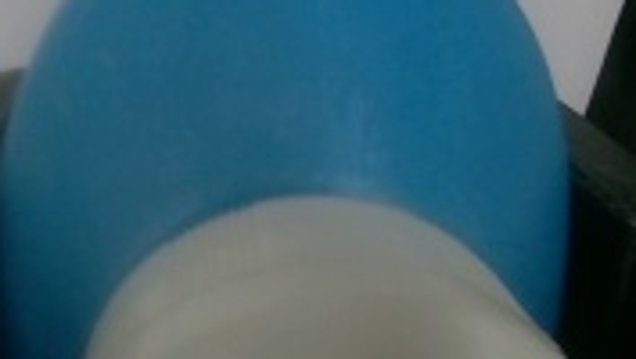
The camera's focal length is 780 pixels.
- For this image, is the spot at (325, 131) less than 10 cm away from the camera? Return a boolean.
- true
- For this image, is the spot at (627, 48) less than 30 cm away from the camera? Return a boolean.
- false
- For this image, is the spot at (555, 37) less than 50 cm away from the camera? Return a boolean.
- true
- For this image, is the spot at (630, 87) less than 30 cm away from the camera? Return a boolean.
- false
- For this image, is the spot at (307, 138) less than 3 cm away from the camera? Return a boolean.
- false
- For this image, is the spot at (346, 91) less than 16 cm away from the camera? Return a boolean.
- true
